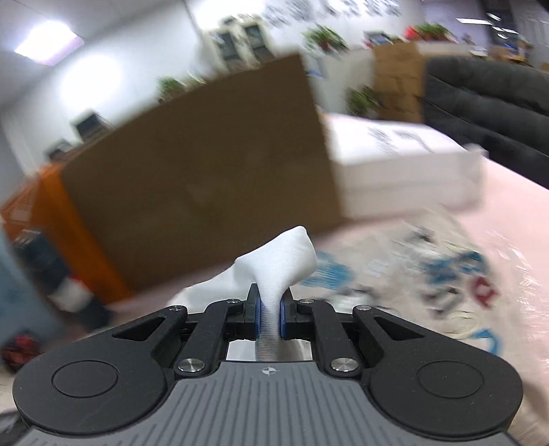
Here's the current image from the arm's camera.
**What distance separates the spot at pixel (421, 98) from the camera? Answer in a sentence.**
The depth of the spot at pixel (421, 98) is 1.35 metres.

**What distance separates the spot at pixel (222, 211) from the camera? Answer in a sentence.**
The depth of the spot at pixel (222, 211) is 0.37 metres.

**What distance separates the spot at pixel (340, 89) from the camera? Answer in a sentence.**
The depth of the spot at pixel (340, 89) is 2.48 metres.

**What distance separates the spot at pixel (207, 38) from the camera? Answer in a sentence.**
The depth of the spot at pixel (207, 38) is 2.78 metres.

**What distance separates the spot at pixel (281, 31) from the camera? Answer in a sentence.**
The depth of the spot at pixel (281, 31) is 3.26 metres.

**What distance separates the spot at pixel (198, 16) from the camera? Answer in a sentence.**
The depth of the spot at pixel (198, 16) is 2.81 metres.

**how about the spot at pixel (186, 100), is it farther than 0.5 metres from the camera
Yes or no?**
no

